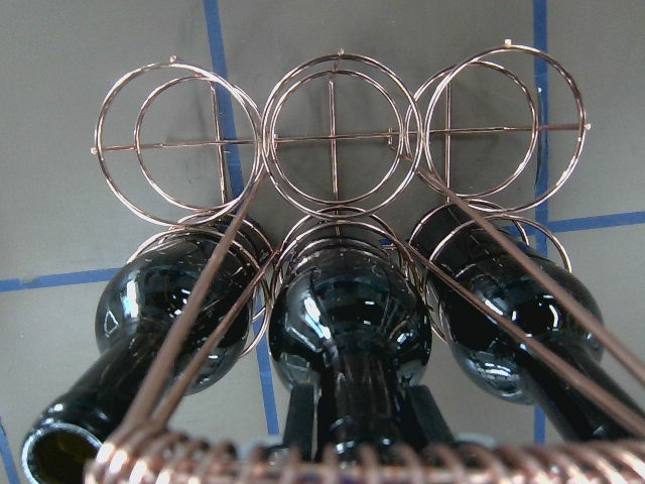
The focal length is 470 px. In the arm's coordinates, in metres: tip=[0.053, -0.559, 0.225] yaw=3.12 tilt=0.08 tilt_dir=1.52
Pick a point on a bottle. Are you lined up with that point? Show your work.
Bottle: at (491, 358)
Where the gripper would land: (340, 265)
Gap right in the picture ≈ 0.058 m
Gap up in the picture ≈ 0.001 m
Picture right, in the arm's axes = (cos(yaw), sin(yaw)) = (cos(3.12), sin(3.12)) = (-1.000, 0.022)
Picture up, in the arm's axes = (-sin(yaw), cos(yaw)) = (-0.022, -1.000)
Move = gap right · picture right + gap up · picture up = 0.058 · (-1.000, 0.022) + 0.001 · (-0.022, -1.000) = (-0.058, 0.000) m
Target = tip + move = (0.053, -0.559) + (-0.058, 0.000) = (-0.005, -0.559) m
Distance to move = √((-0.058)² + 0.000²) = 0.058 m
Lined up (within 0.02 m)? 0.058 ≥ 0.02, so no
